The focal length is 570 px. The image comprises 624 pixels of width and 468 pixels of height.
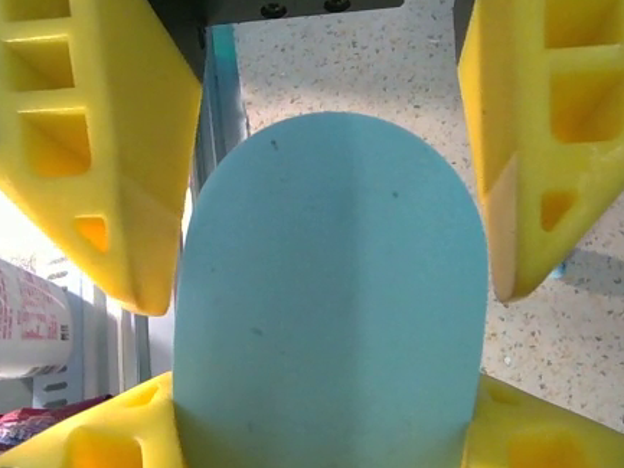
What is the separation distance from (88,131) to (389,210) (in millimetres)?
47

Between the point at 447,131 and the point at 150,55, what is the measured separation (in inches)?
10.86

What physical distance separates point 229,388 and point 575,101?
2.48 inches

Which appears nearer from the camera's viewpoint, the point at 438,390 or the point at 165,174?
the point at 438,390

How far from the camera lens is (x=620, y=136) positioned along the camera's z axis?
0.076 metres

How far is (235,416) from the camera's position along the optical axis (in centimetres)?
7.5

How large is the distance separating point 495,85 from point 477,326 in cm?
4.0

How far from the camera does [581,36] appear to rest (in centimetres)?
8.0

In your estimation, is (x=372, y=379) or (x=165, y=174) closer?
(x=372, y=379)

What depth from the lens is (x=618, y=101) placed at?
7.7 centimetres

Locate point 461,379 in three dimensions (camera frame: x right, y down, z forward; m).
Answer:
(0.019, 0.018, 0.071)

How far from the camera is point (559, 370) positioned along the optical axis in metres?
0.296

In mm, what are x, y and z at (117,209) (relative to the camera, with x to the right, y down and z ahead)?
(-29, -4, 85)

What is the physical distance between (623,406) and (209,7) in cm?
27.3

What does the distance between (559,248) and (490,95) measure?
28 millimetres

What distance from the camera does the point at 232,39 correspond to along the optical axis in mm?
418

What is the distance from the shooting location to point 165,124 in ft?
0.345

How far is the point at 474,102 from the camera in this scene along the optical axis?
101 mm

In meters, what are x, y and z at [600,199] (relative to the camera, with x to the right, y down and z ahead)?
(0.040, -0.005, 0.078)

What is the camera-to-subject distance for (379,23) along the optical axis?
0.385 meters

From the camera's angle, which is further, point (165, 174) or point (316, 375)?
point (165, 174)
